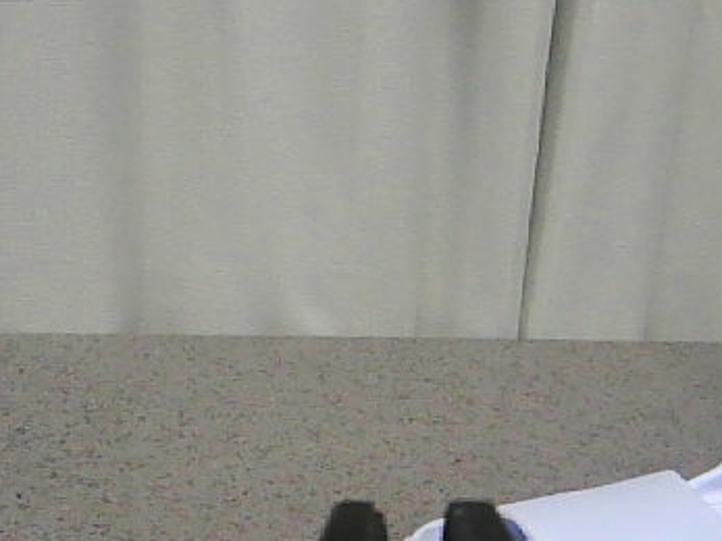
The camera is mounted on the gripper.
**At what distance from the camera does pixel (327,333) appear?
A. 456.0 cm B. 126.0 cm C. 239.7 cm D. 66.2 cm**
D

**At what distance from the camera does pixel (331,404) appear?
A. 56.7 cm B. 33.1 cm**
A

**At what distance from the camera does pixel (238,494) appear?
A. 10.7 cm B. 22.5 cm C. 5.1 cm D. 47.4 cm**
D

